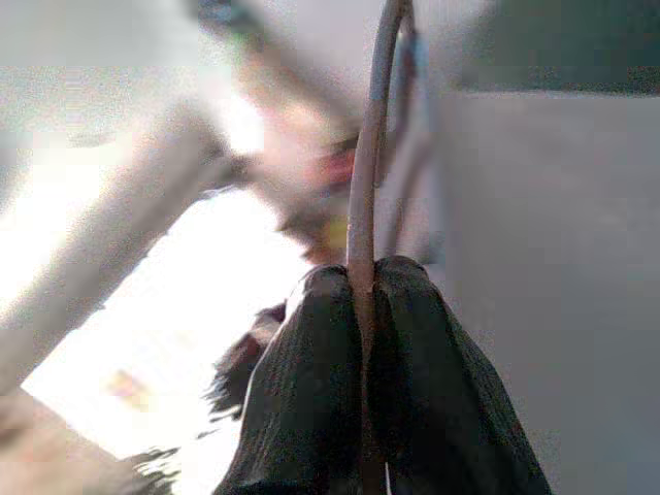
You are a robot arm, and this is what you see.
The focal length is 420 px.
Taking depth into account, the spot at pixel x=422, y=341 and the spot at pixel x=351, y=340 are 1.2 centimeters apart.
The direct distance between the spot at pixel x=367, y=447 and the spot at pixel x=512, y=433 works out to 2.3 centimeters.
The camera is separated from the spot at pixel x=496, y=389 by 6.2 centimeters.
Seen from the camera, the spot at pixel x=381, y=457 lies at a depth of 6.7 centimeters.
Along the camera's viewing axis, the spot at pixel x=512, y=433 is 5.9 centimeters out.
The spot at pixel x=496, y=389 and the spot at pixel x=355, y=475 sit about 2.7 centimeters from each other.
The range from the camera to the spot at pixel x=351, y=340 is 6.9 centimeters.
The spot at pixel x=355, y=475 is at a depth of 6.6 centimeters.
